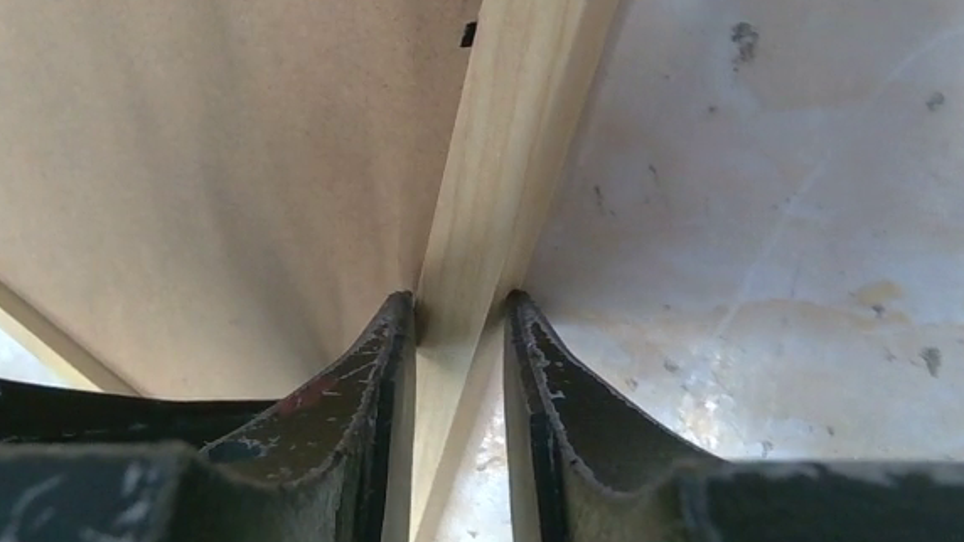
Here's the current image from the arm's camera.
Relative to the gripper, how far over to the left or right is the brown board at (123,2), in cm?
Should be 8.2 centimeters to the left.

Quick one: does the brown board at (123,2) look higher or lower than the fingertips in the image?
In the image, the brown board at (123,2) appears higher than the fingertips.

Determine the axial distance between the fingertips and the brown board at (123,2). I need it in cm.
Estimated 7.0 centimeters.

